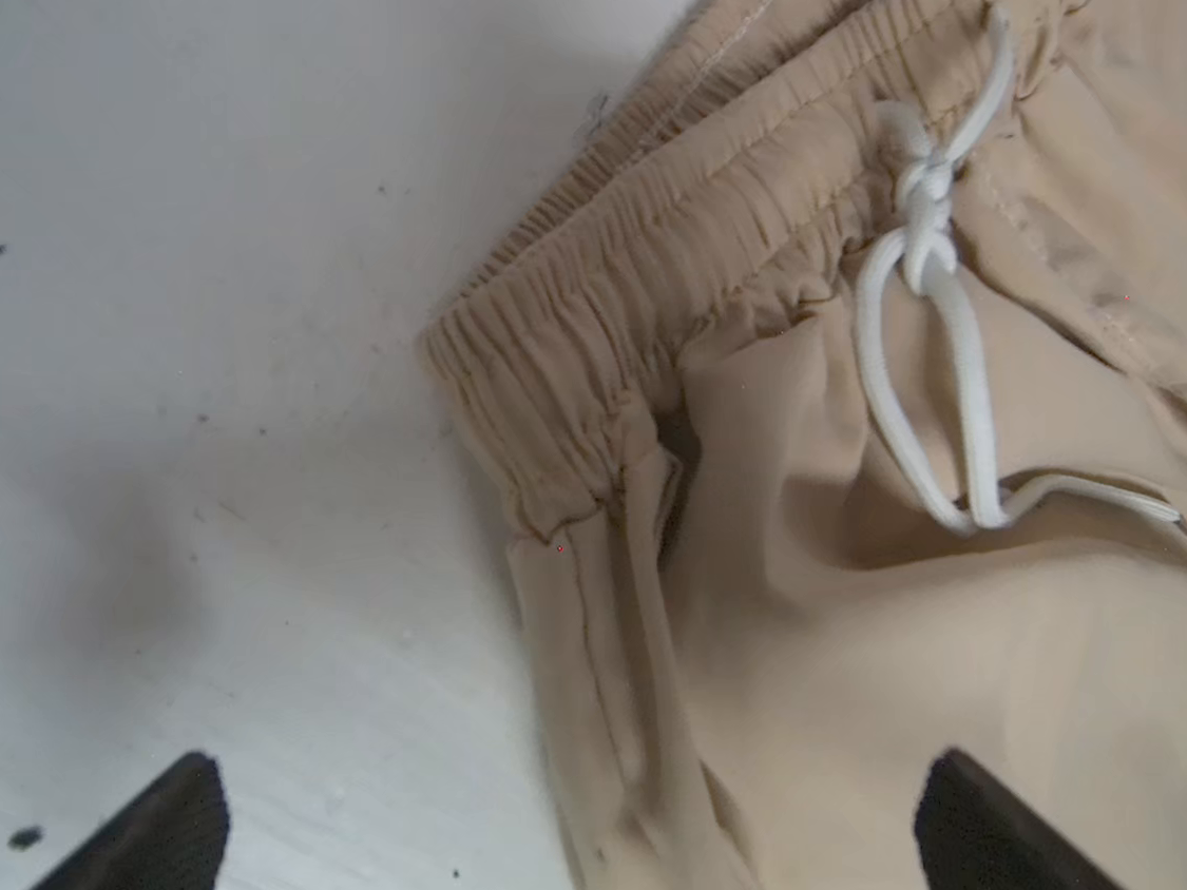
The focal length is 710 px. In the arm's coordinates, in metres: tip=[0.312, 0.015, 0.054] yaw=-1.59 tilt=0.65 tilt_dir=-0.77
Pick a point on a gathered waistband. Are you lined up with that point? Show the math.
Gathered waistband: at (723, 178)
Where the gripper would land, going straight down: (445, 664)
Gap right in the image ≈ 0.054 m
Gap up in the image ≈ 0.090 m
Image right, in the arm's axes = (cos(yaw), sin(yaw)) = (cos(-1.59), sin(-1.59)) = (-0.019, -1.000)
Image up, in the arm's axes = (-sin(yaw), cos(yaw)) = (1.000, -0.019)
Move = gap right × image right + gap up × image up = 0.054 × (-0.019, -1.000) + 0.090 × (1.000, -0.019) = (0.089, -0.056) m
New position = tip + move = (0.312, 0.015) + (0.089, -0.056) = (0.401, -0.041) m
Length of the move = √(0.089² + (-0.056)²) = 0.105 m
Lined up (within 0.02 m)? 0.105 ≥ 0.02, so no
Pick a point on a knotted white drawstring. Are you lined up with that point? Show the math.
Knotted white drawstring: at (913, 245)
Where the gripper would land, going straight down: (445, 664)
Gap right in the image ≈ 0.093 m
Gap up in the image ≈ 0.078 m
Image right, in the arm's axes = (cos(yaw), sin(yaw)) = (cos(-1.59), sin(-1.59)) = (-0.019, -1.000)
Image up, in the arm's axes = (-sin(yaw), cos(yaw)) = (1.000, -0.019)
Move = gap right × image right + gap up × image up = 0.093 × (-0.019, -1.000) + 0.078 × (1.000, -0.019) = (0.076, -0.094) m
New position = tip + move = (0.312, 0.015) + (0.076, -0.094) = (0.388, -0.079) m
Length of the move = √(0.076² + (-0.094)²) = 0.121 m
Lined up (within 0.02 m)? 0.121 ≥ 0.02, so no
